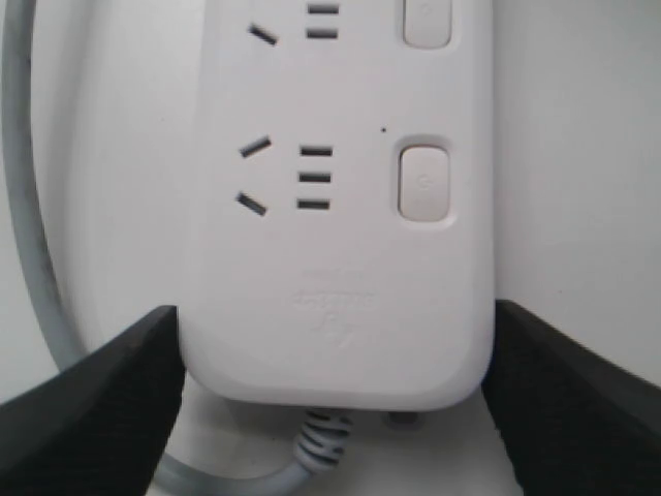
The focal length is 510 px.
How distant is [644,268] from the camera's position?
0.137 m

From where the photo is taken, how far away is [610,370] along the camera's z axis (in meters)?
0.084

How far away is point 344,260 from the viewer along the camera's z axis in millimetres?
110

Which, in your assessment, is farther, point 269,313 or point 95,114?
point 95,114

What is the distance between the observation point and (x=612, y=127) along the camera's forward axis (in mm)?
143

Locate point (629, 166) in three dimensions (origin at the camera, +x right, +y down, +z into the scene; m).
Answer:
(0.083, -0.016, 0.141)

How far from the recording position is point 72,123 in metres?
0.148

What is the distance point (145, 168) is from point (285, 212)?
55 mm

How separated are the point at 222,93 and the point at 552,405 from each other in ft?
0.303

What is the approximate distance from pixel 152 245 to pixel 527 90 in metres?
0.114

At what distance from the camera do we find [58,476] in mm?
57

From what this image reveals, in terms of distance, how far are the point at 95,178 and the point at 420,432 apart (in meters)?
0.113

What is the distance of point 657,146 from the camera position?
0.465 ft

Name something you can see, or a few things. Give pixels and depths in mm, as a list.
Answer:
- strip (342,258): 110 mm

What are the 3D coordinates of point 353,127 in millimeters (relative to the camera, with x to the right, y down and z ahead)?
(6, -22, 116)

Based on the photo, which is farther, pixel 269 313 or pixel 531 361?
pixel 269 313

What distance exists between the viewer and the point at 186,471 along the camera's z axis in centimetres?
12.9

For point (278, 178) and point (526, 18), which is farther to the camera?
point (526, 18)
